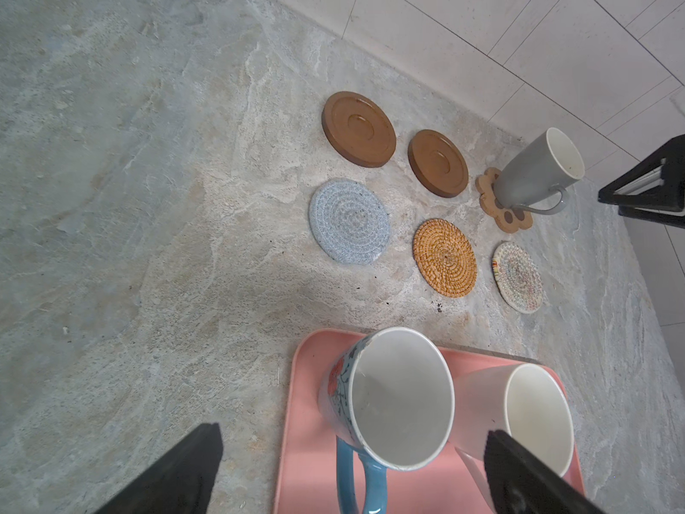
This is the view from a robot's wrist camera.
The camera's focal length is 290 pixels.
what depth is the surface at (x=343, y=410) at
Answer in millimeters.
174 millimeters.

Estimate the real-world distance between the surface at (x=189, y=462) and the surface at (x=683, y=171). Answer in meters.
Approximately 0.455 meters.

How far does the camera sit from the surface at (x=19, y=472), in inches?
It's 7.2 inches away.

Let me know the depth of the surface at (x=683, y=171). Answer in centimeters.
Somewhere near 28.1 centimeters.

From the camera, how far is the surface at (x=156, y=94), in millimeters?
The depth is 316 millimeters.

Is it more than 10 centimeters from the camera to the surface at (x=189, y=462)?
Nope

